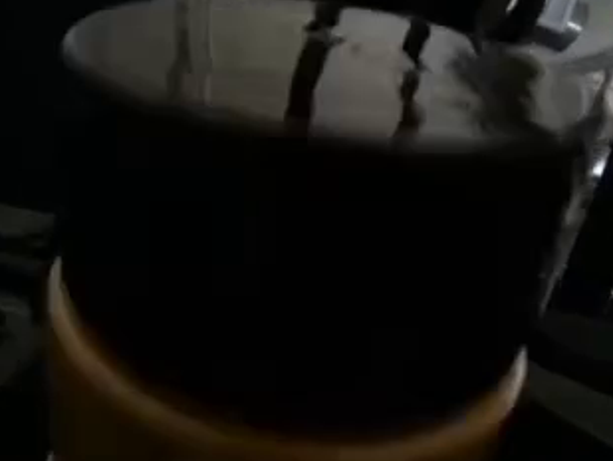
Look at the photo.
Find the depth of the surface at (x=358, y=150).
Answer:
5.9cm.
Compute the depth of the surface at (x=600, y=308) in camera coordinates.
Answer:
67.0cm.
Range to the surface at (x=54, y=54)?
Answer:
128.0cm.
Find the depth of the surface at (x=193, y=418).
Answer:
6.7cm.
